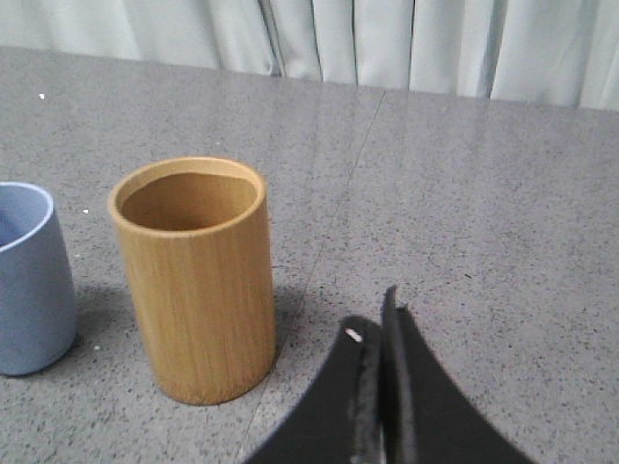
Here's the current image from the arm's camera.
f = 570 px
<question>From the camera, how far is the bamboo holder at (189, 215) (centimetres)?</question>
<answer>The camera is separated from the bamboo holder at (189, 215) by 35.5 centimetres.</answer>
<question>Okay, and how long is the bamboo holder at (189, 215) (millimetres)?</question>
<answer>The maximum extent of the bamboo holder at (189, 215) is roughly 148 millimetres.</answer>
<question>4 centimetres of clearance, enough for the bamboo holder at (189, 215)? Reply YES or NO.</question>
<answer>NO</answer>
